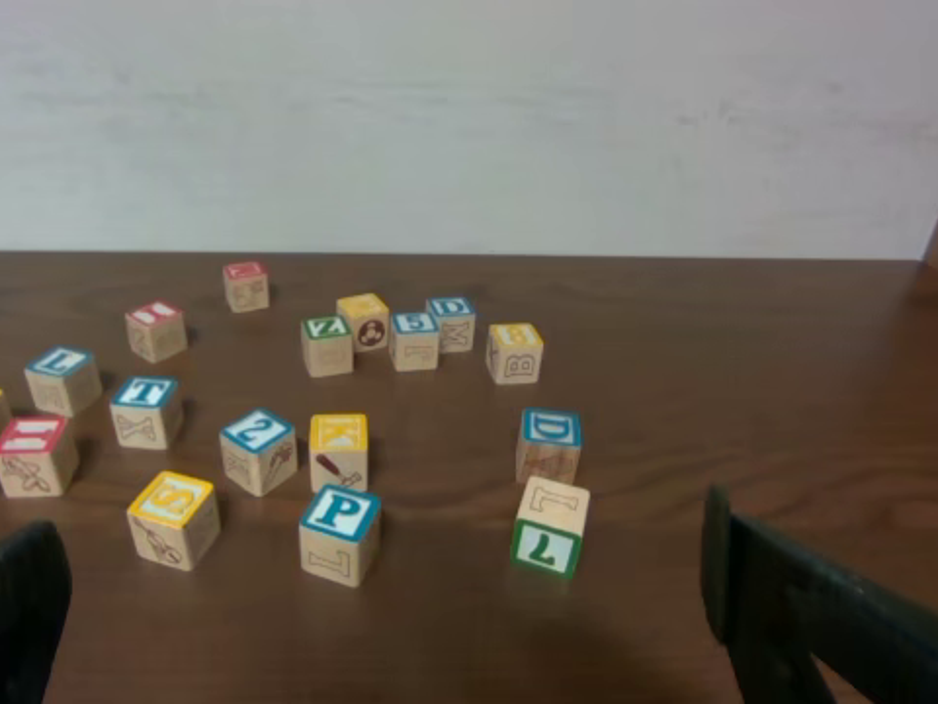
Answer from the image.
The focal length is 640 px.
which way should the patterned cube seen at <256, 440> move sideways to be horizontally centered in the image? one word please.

right

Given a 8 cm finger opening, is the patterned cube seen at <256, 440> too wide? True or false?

false

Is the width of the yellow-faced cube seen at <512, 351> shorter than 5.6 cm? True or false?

true

